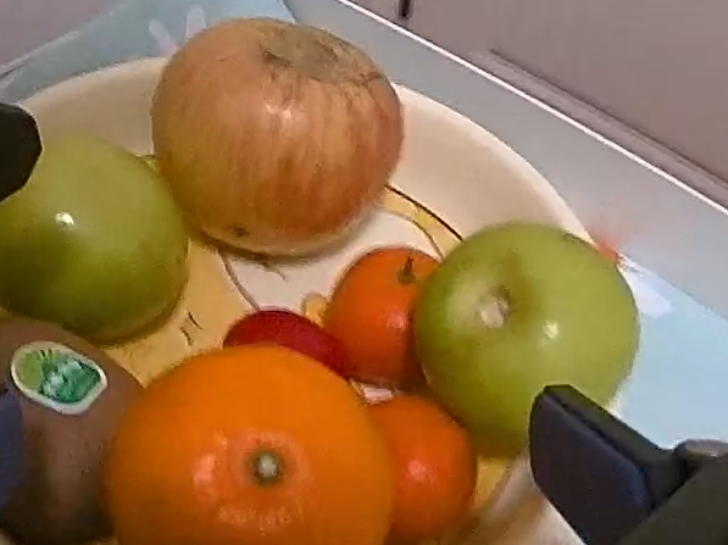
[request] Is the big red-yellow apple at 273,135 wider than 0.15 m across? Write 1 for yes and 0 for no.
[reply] 0
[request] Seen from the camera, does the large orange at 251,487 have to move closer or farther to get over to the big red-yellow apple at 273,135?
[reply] farther
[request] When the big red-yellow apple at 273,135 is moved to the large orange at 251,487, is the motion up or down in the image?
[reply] down
